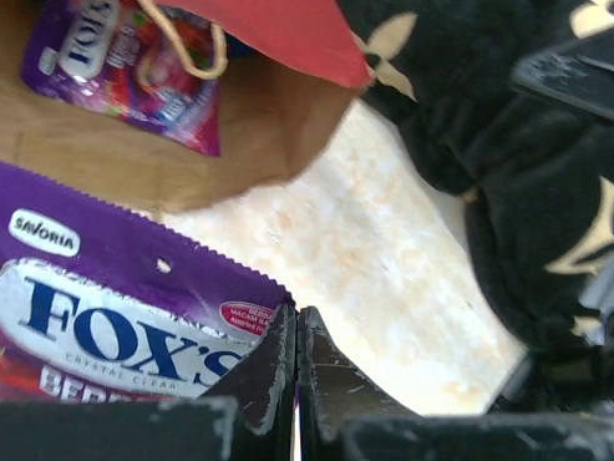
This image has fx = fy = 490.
I'd like the distance from the camera to the point at 274,381. Answer: I'd estimate 87 millimetres.
I'd like the distance from the camera to the point at 406,262. Answer: I'd estimate 533 millimetres.
I'd like the distance from the camera to the point at 101,77. Answer: I'd estimate 418 millimetres.
I'd like the distance from the camera to the point at 125,18. Answer: I'd estimate 445 millimetres.
I'd like the distance from the camera to the point at 160,125. Answer: I'd estimate 439 millimetres.
I'd like the distance from the camera to the point at 381,447. Answer: I'd estimate 31 millimetres.
